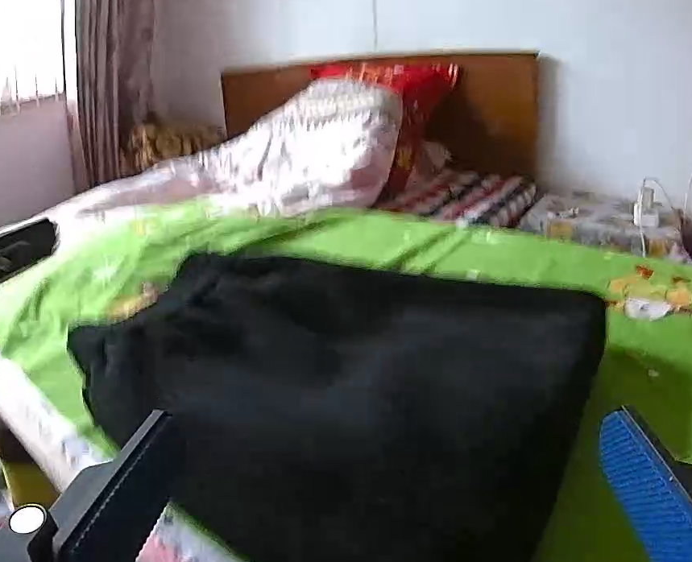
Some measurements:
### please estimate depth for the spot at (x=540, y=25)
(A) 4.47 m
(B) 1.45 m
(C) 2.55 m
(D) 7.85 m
B

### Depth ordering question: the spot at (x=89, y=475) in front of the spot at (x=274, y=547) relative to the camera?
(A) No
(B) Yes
B

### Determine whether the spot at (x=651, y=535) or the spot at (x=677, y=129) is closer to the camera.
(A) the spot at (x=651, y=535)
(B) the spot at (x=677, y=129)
A

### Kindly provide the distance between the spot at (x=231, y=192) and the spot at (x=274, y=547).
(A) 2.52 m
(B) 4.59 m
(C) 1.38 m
C

